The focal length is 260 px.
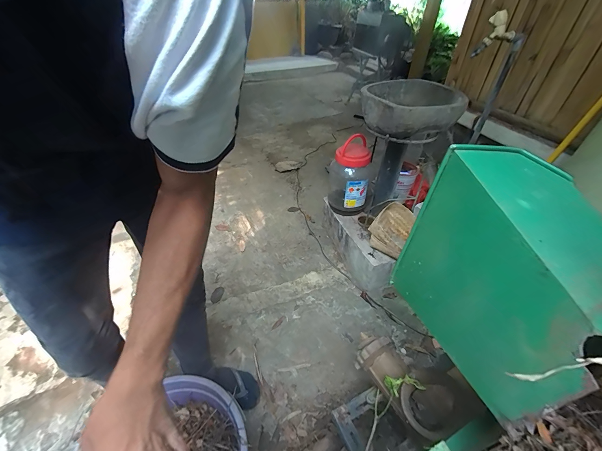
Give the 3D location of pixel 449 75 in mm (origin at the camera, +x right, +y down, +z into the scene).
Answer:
(917, -929, 1638)

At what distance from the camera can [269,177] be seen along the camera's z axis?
7.385ft

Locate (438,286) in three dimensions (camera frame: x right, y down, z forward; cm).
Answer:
(18.5, 8.2, 35.5)

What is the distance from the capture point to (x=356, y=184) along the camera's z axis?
1.343m

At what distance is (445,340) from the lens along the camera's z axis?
1.119 feet

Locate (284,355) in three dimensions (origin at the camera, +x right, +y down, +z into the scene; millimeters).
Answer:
(-69, 545, 1108)

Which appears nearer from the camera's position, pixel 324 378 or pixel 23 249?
pixel 23 249

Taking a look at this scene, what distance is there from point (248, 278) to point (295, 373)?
528 millimetres

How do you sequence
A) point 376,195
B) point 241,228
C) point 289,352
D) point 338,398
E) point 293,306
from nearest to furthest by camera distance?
1. point 338,398
2. point 289,352
3. point 293,306
4. point 376,195
5. point 241,228

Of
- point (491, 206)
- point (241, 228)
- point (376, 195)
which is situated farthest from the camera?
point (241, 228)

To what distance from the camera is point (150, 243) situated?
1.184 ft

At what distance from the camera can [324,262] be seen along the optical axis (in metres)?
1.516

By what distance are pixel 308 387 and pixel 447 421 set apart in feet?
1.902

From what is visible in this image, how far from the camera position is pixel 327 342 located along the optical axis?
3.761 ft

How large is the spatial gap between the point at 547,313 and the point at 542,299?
0.011m

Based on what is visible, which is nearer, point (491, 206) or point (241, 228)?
point (491, 206)

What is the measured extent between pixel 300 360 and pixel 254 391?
0.216 meters

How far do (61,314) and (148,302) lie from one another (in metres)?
0.293

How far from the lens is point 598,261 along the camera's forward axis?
0.245 m

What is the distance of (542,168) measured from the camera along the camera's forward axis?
1.133 feet

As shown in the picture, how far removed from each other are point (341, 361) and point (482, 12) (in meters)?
1.916

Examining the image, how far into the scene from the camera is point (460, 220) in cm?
32.3

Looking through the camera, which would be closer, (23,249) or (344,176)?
(23,249)
